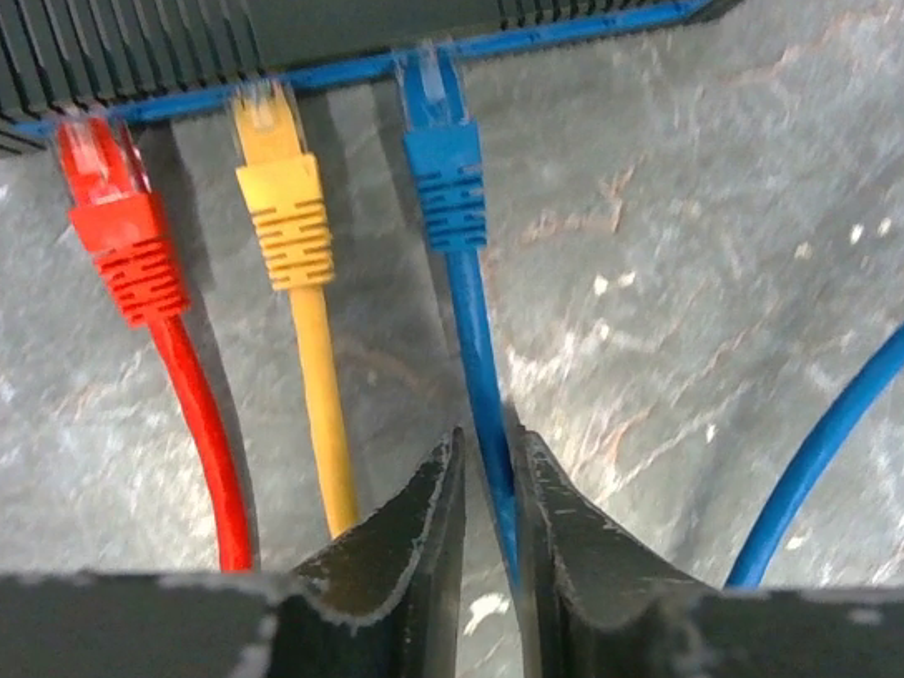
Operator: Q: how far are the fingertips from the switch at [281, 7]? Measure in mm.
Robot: That's about 88 mm.
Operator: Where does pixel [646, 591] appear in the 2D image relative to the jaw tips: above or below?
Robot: In the 2D image, pixel [646, 591] is below the jaw tips.
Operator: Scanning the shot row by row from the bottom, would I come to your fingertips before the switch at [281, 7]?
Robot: Yes.
